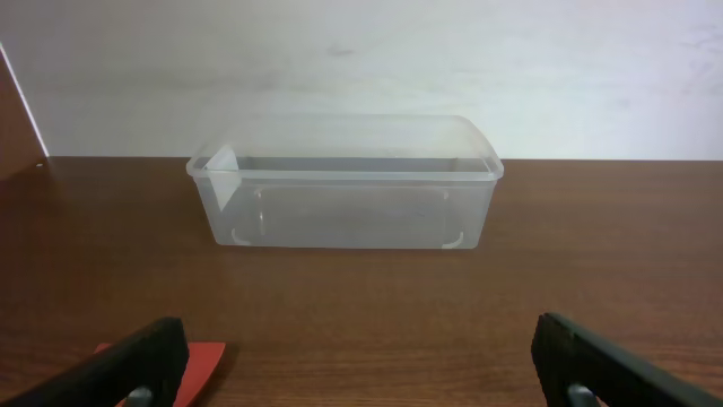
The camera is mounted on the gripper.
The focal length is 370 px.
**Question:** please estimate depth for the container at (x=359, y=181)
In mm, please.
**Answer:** 353 mm

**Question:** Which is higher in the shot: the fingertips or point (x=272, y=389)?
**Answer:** the fingertips

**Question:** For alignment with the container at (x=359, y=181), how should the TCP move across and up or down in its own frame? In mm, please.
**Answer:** left 3 mm / down 63 mm

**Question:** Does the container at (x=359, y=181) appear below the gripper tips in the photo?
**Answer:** no

